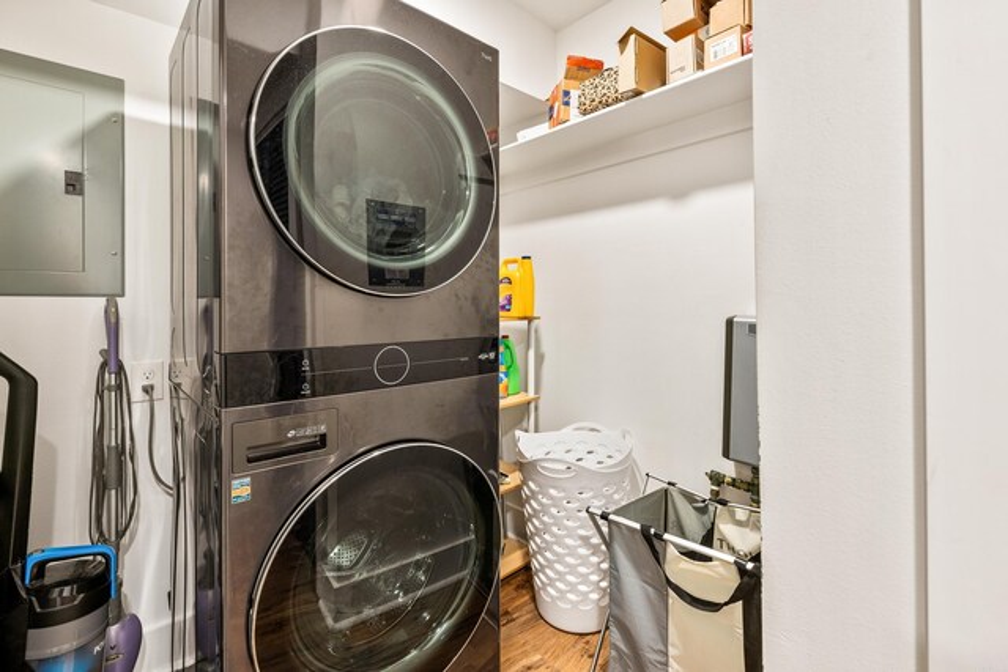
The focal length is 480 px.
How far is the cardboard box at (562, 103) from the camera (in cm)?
198.6
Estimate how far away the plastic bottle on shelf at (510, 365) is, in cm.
227.1
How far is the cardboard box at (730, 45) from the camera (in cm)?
150.7
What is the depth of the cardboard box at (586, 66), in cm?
200.8
